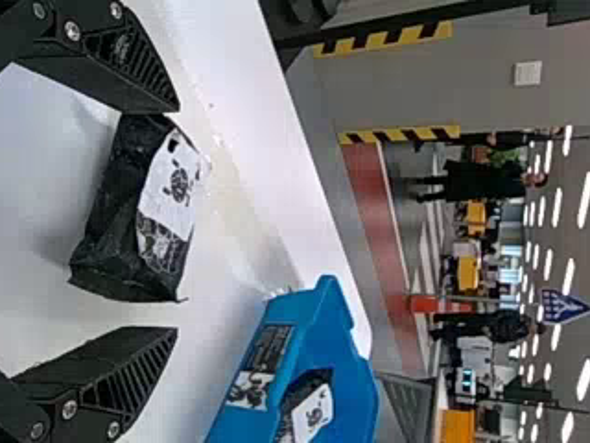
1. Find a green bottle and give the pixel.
I can't spot any green bottle.
2. farther from camera: the surface at (417, 229) or the surface at (295, 170)? Answer in a sentence.
The surface at (417, 229) is further.
3. How far would I have to move to get from the surface at (395, 43) to the surface at (576, 100) in a straight line? Tell me briefly.
About 1.02 m.
4. Is there a packet in this image?
Yes.
